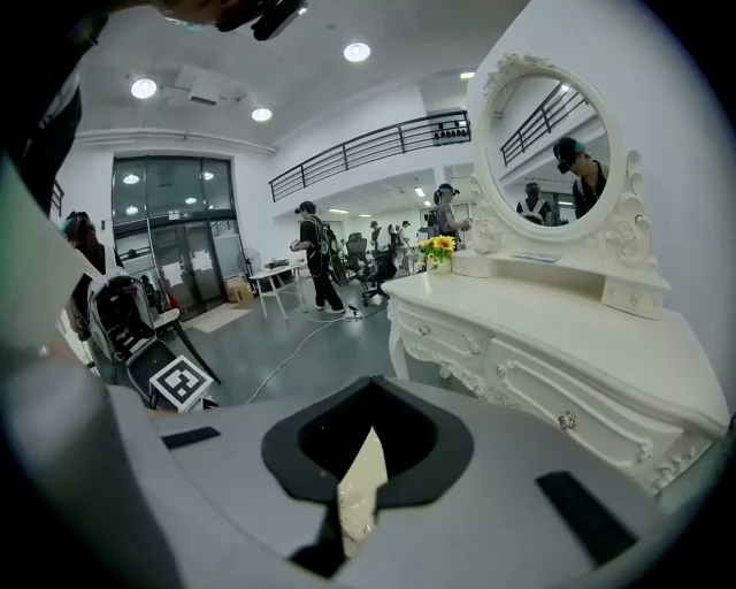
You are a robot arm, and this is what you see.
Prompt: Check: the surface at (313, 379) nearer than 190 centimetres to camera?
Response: yes

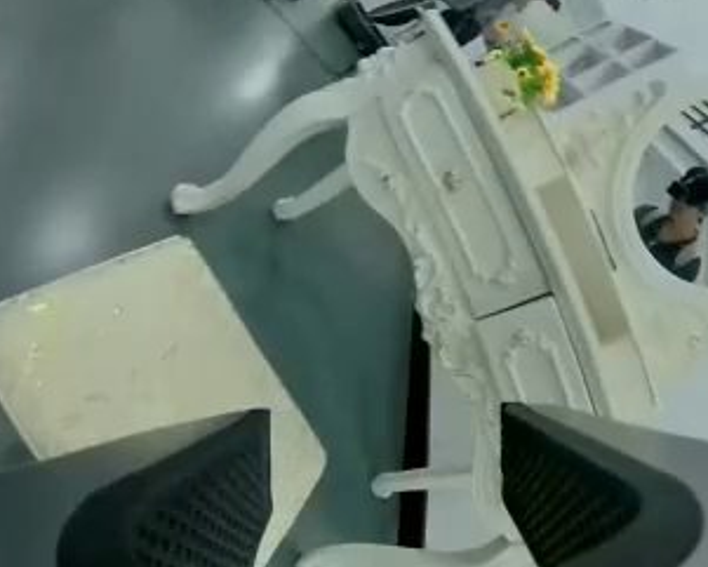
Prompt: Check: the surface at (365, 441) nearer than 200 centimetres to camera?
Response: yes

